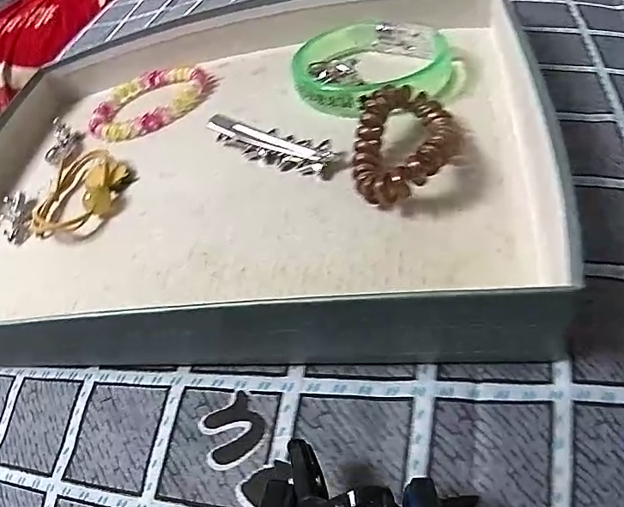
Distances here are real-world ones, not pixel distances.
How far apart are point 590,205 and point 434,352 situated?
85mm

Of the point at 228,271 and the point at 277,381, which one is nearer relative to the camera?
the point at 277,381

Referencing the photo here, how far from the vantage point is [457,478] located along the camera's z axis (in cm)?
12.4

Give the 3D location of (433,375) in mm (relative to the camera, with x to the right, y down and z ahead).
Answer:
(34, 34, 144)

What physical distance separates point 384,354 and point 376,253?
0.041 m

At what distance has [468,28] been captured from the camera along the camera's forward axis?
26.5cm

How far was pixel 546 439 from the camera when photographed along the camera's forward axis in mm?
123

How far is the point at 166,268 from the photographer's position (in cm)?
19.5

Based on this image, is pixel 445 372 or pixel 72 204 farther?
pixel 72 204

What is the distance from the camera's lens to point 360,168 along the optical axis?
0.620 ft

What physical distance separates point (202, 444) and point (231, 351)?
0.096 feet

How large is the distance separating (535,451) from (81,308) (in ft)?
0.560

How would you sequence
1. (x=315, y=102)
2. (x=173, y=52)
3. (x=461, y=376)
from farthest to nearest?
(x=173, y=52), (x=315, y=102), (x=461, y=376)

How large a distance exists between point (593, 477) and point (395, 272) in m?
0.087

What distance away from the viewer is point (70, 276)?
210 millimetres

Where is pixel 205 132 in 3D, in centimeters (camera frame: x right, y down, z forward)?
(-5.1, -5.9, 24.8)

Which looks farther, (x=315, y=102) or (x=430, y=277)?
(x=315, y=102)

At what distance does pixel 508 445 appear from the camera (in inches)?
4.90

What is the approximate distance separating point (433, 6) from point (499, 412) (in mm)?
221

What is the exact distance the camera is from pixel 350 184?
198 mm

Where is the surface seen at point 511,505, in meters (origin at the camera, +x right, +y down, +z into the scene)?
(0.050, 0.061, 0.114)

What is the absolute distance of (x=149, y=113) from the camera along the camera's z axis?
26.5 centimetres

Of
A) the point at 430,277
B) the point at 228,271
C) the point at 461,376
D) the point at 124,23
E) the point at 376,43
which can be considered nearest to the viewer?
the point at 461,376
